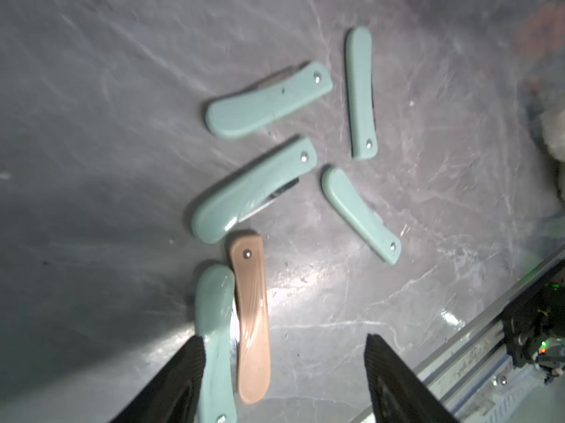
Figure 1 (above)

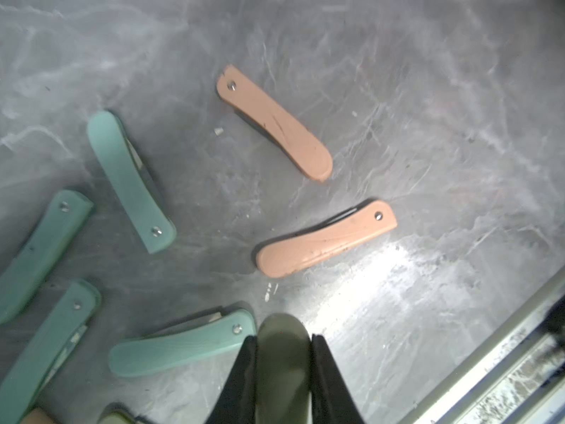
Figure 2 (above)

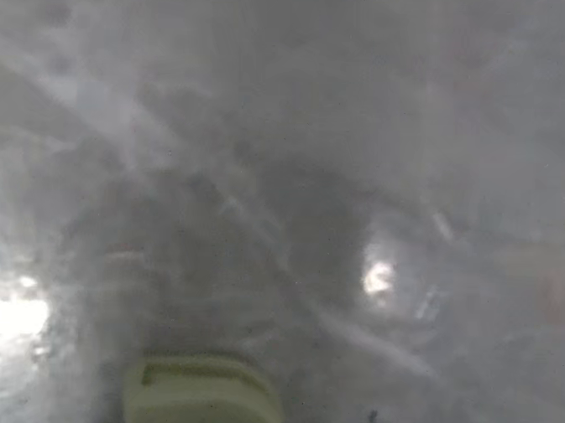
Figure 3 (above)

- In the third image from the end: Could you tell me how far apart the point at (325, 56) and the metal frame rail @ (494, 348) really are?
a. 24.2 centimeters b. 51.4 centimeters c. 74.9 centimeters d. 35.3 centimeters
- d
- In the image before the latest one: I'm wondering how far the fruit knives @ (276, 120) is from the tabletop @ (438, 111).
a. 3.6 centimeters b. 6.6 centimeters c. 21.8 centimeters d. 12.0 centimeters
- d
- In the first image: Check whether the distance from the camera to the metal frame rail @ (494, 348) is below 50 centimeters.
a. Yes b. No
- a
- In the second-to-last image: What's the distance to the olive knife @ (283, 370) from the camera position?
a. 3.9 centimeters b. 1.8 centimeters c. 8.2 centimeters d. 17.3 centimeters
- c
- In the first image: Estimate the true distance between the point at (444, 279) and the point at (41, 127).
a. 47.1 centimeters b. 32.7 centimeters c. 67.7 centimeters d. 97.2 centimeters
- b
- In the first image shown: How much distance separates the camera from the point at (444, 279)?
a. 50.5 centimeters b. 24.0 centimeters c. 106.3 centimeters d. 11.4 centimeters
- b
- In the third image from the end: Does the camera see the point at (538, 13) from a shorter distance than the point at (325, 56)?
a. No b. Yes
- a
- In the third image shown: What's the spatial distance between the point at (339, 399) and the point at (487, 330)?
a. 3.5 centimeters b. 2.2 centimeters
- b
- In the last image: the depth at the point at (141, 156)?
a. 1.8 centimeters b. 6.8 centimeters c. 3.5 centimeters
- b
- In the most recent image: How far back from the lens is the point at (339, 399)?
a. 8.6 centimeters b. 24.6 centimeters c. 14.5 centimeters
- a
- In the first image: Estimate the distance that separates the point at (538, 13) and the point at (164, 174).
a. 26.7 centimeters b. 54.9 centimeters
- b
